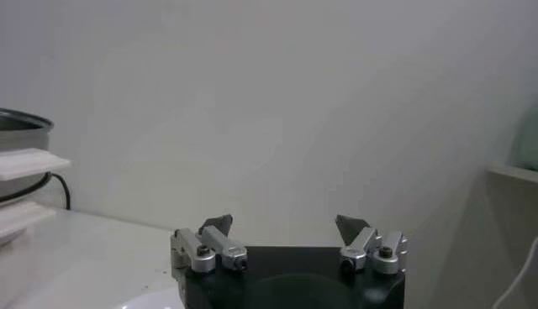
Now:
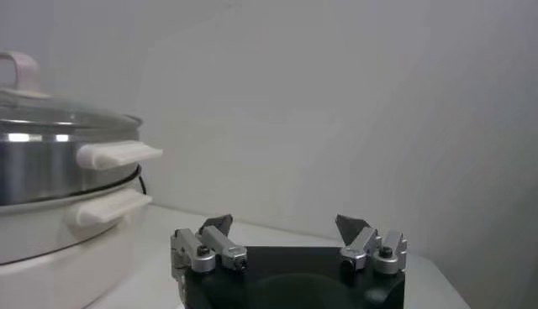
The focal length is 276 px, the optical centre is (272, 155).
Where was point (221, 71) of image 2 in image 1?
[157, 75]
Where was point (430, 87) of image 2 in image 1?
[358, 107]
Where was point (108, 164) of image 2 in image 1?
out of view
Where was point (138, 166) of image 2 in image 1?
[46, 176]
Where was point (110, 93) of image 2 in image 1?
[29, 87]
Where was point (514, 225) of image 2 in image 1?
[423, 235]
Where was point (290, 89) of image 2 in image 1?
[227, 98]
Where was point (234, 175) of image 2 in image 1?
[168, 183]
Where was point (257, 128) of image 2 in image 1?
[193, 135]
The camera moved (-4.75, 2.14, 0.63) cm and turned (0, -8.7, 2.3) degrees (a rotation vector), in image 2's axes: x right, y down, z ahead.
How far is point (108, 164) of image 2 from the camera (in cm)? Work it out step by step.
In image 1: out of view, so can't triangulate
Depth by eye ≈ 27.1 cm
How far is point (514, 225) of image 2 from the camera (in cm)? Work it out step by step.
In image 1: (423, 235)
Lens distortion: small
With the camera's turn undone = (423, 235) rotated by (0, 8.7, -2.3) degrees = (486, 236)
Parallax in x = 486 - 514 = -28 px
Pixels from centre = 486 - 272 = 214 px
Depth = (focal length · move right - pixels from centre · move ahead) / parallax = (276 · (-4.75) - 214 · 0.63) / (-28) = (-1311 - 134.82) / (-28) = -1445.82 / (-28) = 51.6 cm
